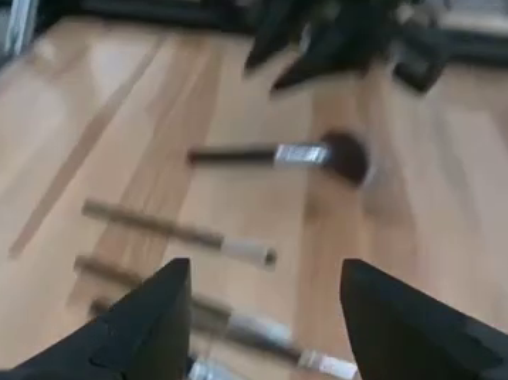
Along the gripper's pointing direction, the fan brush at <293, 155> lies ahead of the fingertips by 276 mm.
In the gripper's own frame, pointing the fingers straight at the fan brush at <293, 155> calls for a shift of 46 mm to the right and 49 mm down.
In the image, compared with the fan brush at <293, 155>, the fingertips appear lower.
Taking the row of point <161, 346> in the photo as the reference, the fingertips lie above it.
